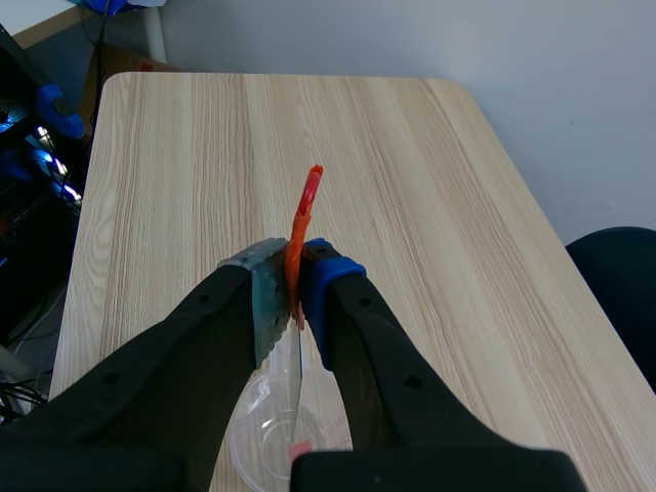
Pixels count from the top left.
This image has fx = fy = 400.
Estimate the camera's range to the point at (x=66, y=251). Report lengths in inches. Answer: 46in
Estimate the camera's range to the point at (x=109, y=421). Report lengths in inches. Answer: 2in
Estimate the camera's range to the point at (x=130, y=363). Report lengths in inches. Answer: 3in
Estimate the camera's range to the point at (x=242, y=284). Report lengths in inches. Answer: 4in
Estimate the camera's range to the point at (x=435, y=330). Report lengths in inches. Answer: 17in
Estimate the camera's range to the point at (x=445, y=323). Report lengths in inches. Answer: 17in
